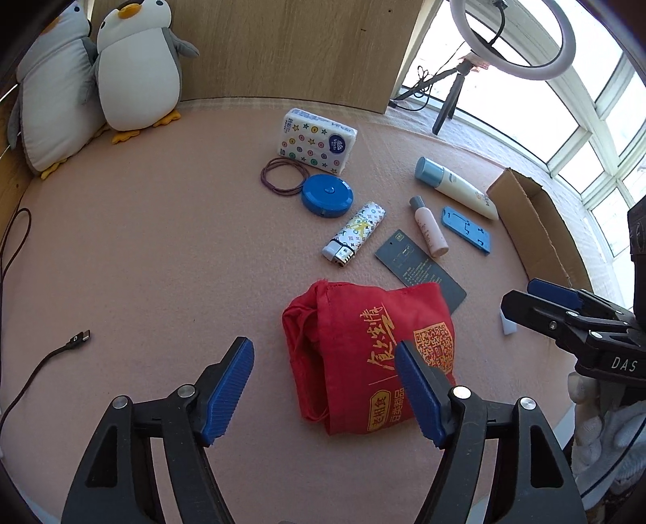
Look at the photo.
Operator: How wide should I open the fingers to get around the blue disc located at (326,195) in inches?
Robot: Maybe 1.9 in.
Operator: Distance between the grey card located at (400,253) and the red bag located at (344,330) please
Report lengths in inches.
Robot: Estimated: 4.7 in.
